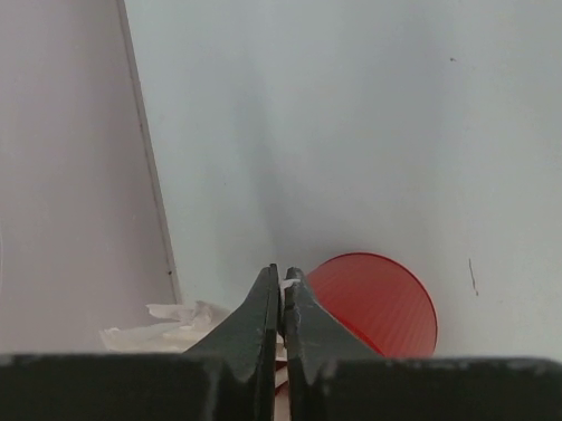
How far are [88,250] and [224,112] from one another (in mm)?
161

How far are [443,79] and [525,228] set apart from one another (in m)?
0.110

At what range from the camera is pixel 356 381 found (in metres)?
0.032

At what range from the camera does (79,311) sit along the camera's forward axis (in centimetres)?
34.7

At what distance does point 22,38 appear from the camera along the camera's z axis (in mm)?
343

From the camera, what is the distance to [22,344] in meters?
0.302

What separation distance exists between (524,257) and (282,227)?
0.171 m

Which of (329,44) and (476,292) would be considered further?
(329,44)

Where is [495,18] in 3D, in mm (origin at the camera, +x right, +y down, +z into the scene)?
(134, -120, 272)

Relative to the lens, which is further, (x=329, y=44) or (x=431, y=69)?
(x=329, y=44)

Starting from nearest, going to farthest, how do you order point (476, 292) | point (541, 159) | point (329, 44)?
point (541, 159)
point (476, 292)
point (329, 44)

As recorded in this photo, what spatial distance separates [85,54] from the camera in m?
0.395

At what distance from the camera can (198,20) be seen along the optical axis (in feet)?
1.183

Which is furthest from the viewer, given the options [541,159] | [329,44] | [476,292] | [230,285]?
[230,285]

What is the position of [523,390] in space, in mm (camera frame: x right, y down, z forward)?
(18, 13, 32)

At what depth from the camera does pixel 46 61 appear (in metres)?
0.358

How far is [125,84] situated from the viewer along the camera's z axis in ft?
1.420

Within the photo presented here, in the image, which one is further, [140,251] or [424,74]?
[140,251]

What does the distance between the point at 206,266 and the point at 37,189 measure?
144 mm

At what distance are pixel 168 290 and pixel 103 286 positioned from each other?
7.8 centimetres

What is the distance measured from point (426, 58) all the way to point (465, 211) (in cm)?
10.5

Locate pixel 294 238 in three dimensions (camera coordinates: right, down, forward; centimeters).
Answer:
(1.1, 2.2, 34.2)

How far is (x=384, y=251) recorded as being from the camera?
31.3cm
